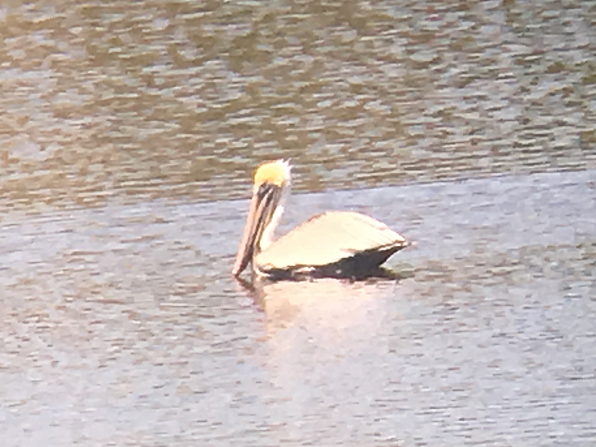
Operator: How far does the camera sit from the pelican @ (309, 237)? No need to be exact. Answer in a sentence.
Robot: From where the picture was taken, the pelican @ (309, 237) is about 4.7 m away.
